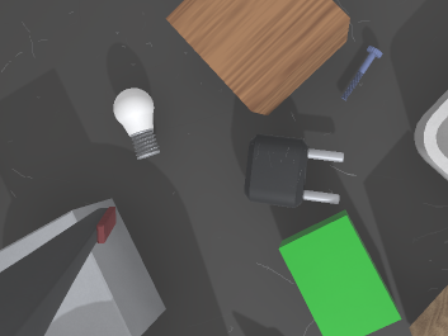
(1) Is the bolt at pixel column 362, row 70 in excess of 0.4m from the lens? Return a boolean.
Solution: false
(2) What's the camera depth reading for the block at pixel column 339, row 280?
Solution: 0.231m
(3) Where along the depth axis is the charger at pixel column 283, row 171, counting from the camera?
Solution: 0.231m
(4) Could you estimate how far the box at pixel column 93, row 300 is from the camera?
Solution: 0.227m
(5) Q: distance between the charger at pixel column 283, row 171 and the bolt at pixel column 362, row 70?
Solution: 0.060m
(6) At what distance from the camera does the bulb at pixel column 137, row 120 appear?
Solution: 0.246m
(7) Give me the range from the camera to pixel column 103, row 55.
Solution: 0.265m
